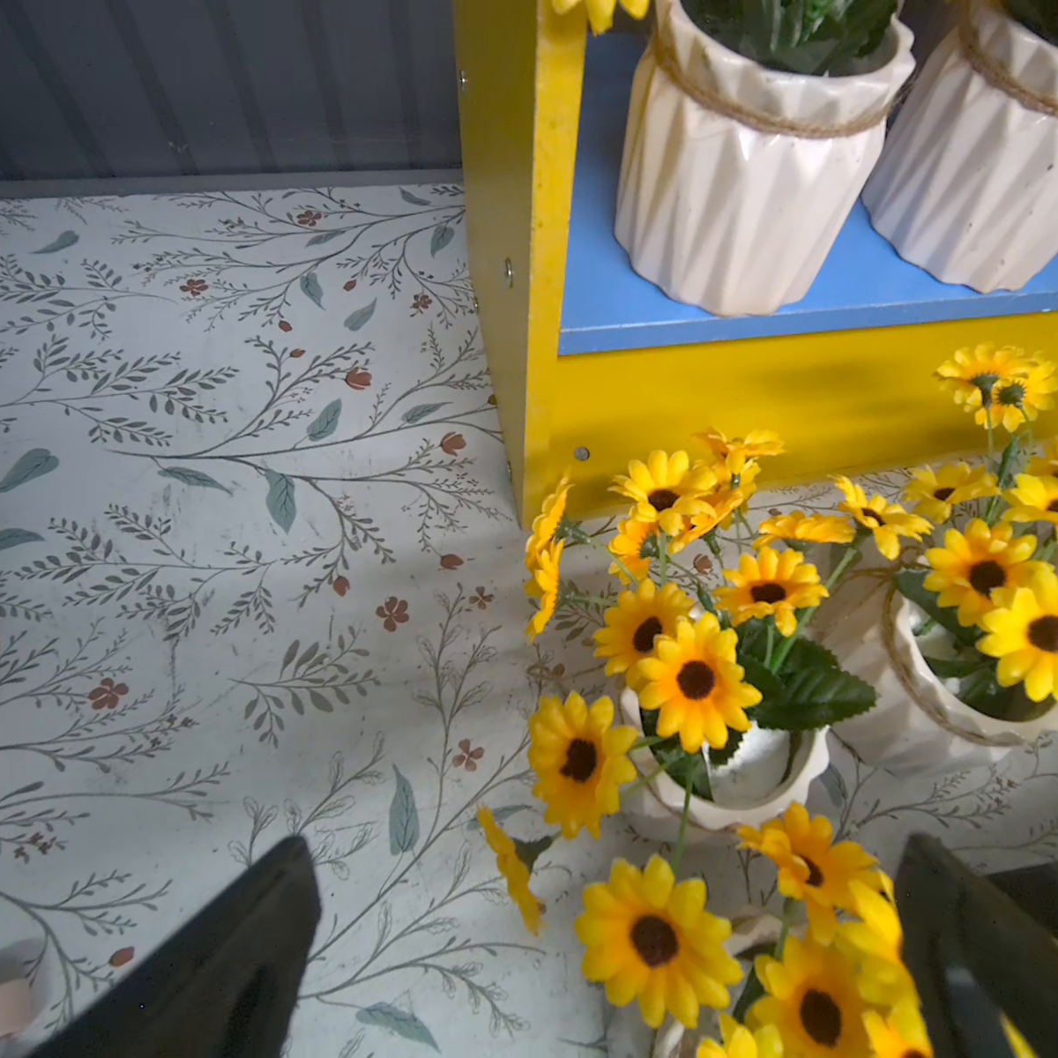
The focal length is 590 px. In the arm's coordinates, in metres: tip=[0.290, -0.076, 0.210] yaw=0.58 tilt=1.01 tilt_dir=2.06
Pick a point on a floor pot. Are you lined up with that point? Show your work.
Floor pot: at (754, 145)
Where the gripper would land if lowered vertically: (541, 890)
Offset right in the picture ≈ 0.044 m
Offset up in the picture ≈ 0.182 m
Picture right, in the arm's axes = (cos(yaw), sin(yaw)) = (cos(0.58), sin(0.58)) = (0.836, 0.548)
Picture up, in the arm's axes = (-sin(yaw), cos(yaw)) = (-0.548, 0.836)
Move = offset right × picture right + offset up × picture up = 0.044 × (0.836, 0.548) + 0.182 × (-0.548, 0.836) = (-0.063, 0.176) m
Target = tip + move = (0.290, -0.076) + (-0.063, 0.176) = (0.227, 0.100) m
Length of the move = √((-0.063)² + 0.176²) = 0.187 m
Lined up (within 0.02 m)? 0.187 ≥ 0.02, so no
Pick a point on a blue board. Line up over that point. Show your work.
Blue board: at (871, 288)
Where the gripper would land if lowered vertically: (541, 890)
Offset right in the picture ≈ 0.123 m
Offset up in the picture ≈ 0.210 m
Picture right, in the arm's axes = (cos(yaw), sin(yaw)) = (cos(0.58), sin(0.58)) = (0.836, 0.548)
Picture up, in the arm's axes = (-sin(yaw), cos(yaw)) = (-0.548, 0.836)
Move = offset right × picture right + offset up × picture up = 0.123 × (0.836, 0.548) + 0.210 × (-0.548, 0.836) = (-0.012, 0.243) m
Target = tip + move = (0.290, -0.076) + (-0.012, 0.243) = (0.278, 0.167) m
Length of the move = √((-0.012)² + 0.243²) = 0.243 m
Lined up before the move (within 0.02 m)? 0.243 ≥ 0.02, so no
